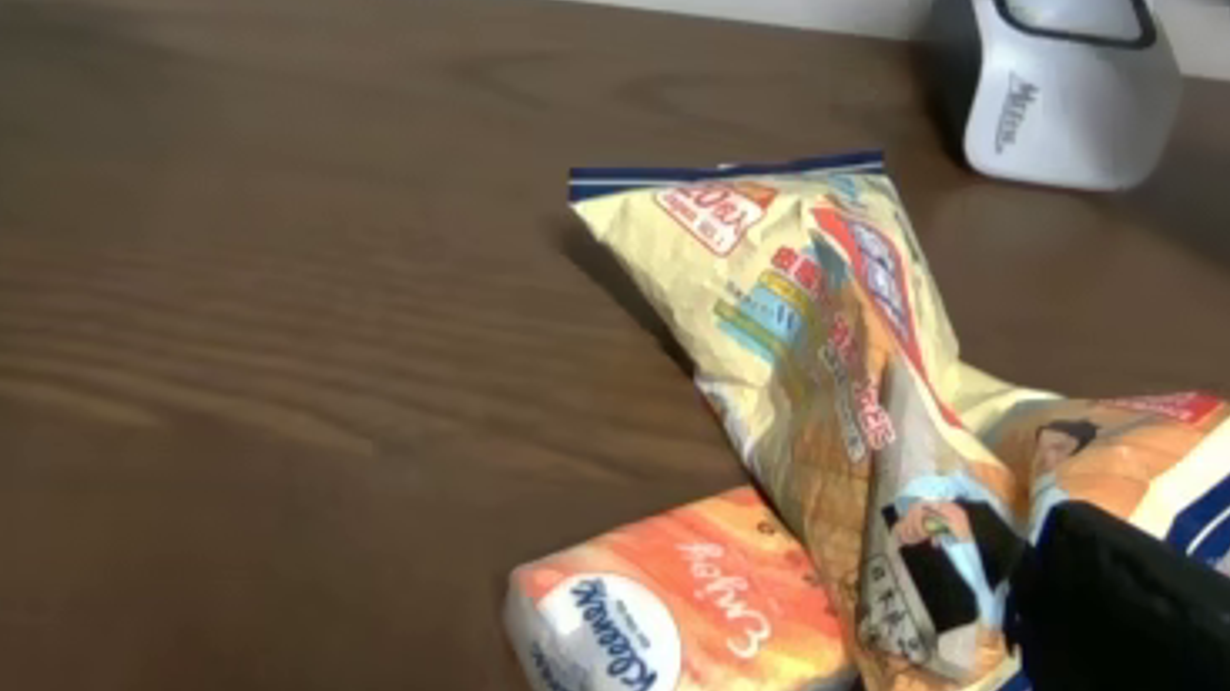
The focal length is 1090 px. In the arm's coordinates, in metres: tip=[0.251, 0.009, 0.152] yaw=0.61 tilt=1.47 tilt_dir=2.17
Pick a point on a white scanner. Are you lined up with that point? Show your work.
White scanner: at (1050, 65)
Spot straight below the gripper: below the picture
Offset right in the picture ≈ 0.249 m
Offset up in the picture ≈ 0.353 m
Picture right, in the arm's axes = (cos(yaw), sin(yaw)) = (cos(0.61), sin(0.61)) = (0.820, 0.573)
Picture up, in the arm's axes = (-sin(yaw), cos(yaw)) = (-0.573, 0.820)
Move = offset right × picture right + offset up × picture up = 0.249 × (0.820, 0.573) + 0.353 × (-0.573, 0.820) = (0.002, 0.432) m
New position = tip + move = (0.251, 0.009) + (0.002, 0.432) = (0.253, 0.441) m
Distance to move = √(0.002² + 0.432²) = 0.432 m
Lined up (within 0.02 m)? 0.432 ≥ 0.02, so no
